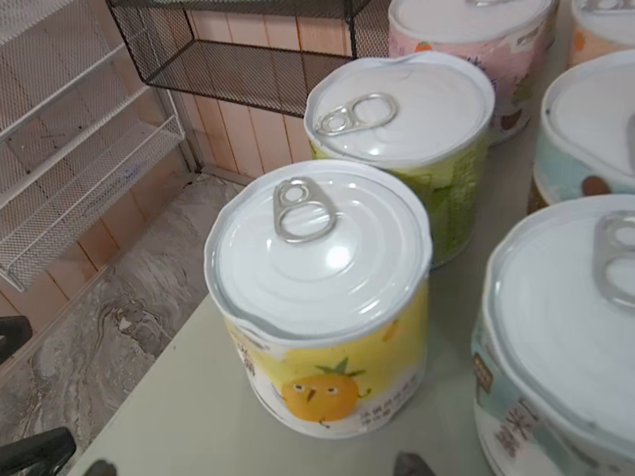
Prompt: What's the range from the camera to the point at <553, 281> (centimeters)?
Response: Somewhere near 13.8 cm.

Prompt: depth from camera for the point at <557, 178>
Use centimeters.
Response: Around 17.9 cm.

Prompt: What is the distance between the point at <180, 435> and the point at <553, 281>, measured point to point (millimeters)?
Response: They're about 141 mm apart.

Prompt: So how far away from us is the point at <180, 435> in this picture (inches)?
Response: 7.3 in from the camera.

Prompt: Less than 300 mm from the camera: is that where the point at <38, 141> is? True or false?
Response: false

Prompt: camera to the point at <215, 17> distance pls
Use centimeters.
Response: The camera is 65.8 cm from the point at <215, 17>.

